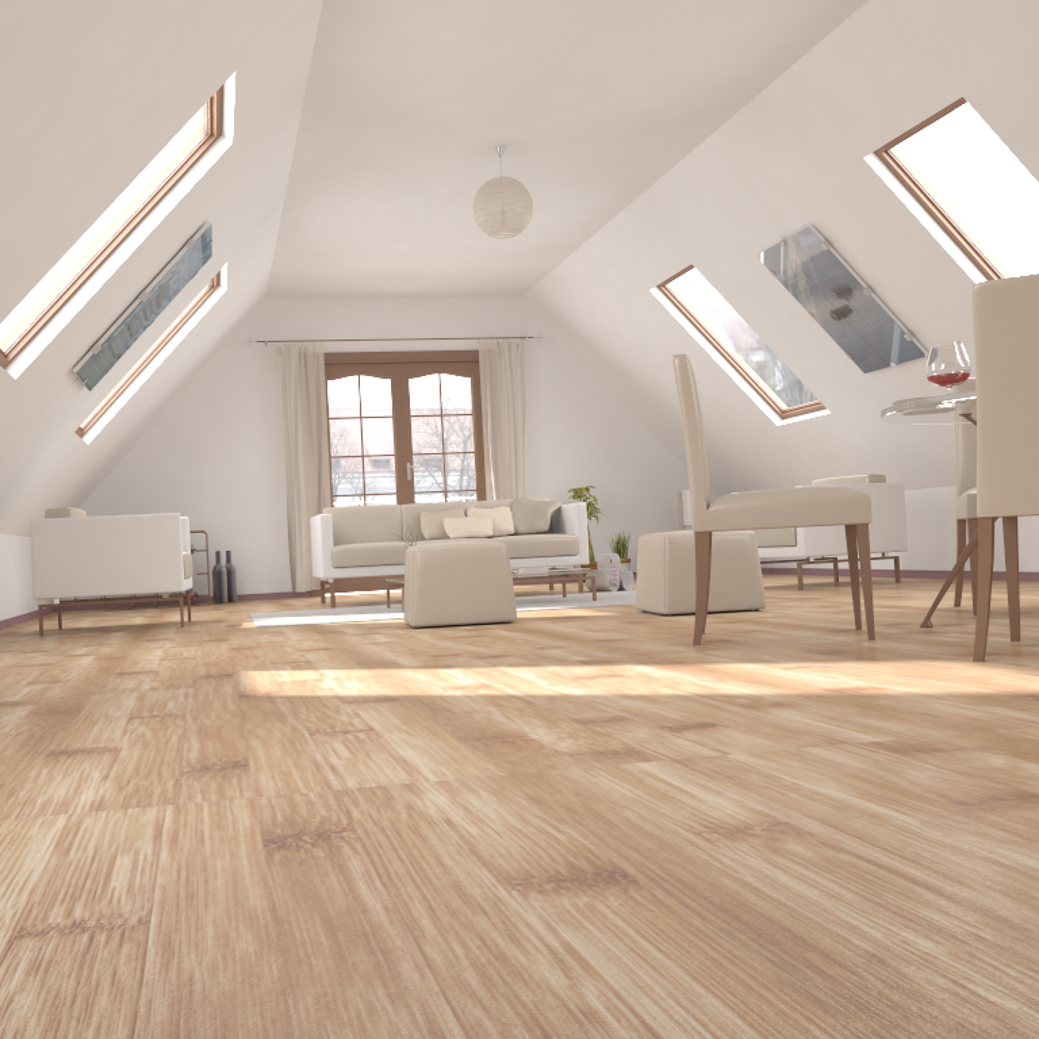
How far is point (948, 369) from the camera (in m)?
3.832
